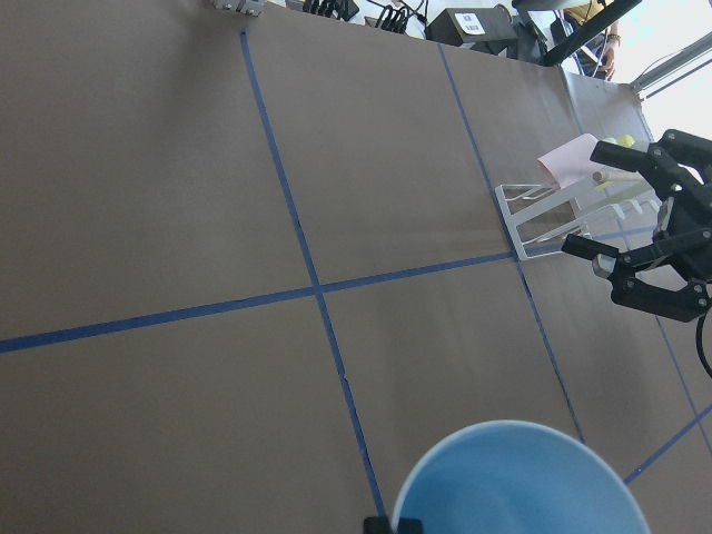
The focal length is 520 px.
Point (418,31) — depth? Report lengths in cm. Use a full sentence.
From the lens, point (418,31) is about 105.9 cm away.
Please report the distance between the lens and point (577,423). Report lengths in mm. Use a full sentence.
Seen from the camera, point (577,423) lies at a depth of 801 mm.
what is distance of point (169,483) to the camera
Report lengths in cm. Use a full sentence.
The camera sees point (169,483) at a depth of 44.5 cm.
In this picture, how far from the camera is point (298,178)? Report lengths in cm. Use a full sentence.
From the viewpoint of this photo, point (298,178) is 63.4 cm away.
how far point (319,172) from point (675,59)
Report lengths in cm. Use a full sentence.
Point (319,172) and point (675,59) sit about 115.1 cm from each other.
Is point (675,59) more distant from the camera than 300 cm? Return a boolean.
False
